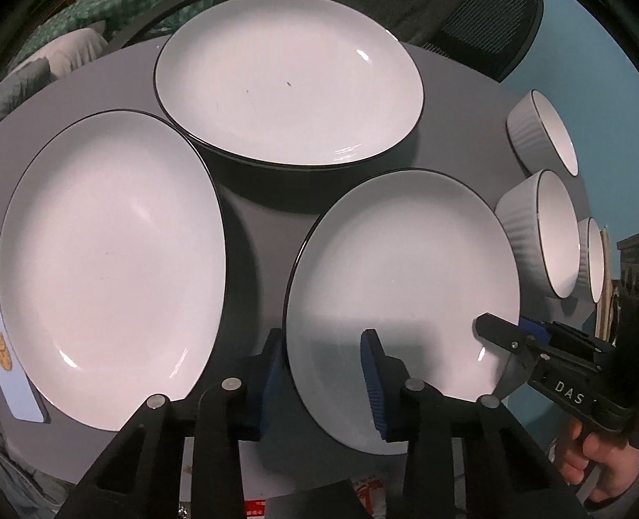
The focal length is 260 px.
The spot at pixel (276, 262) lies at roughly 11.1cm from the camera.
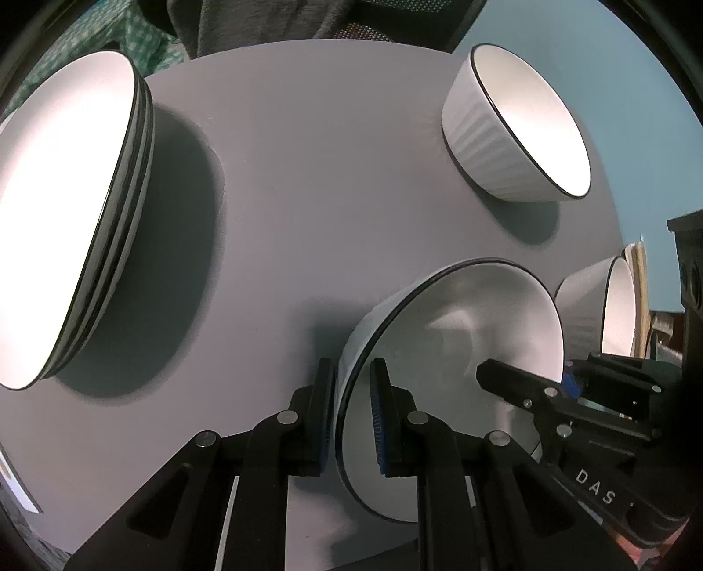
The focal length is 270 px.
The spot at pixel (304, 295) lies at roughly 13.7cm from the camera.
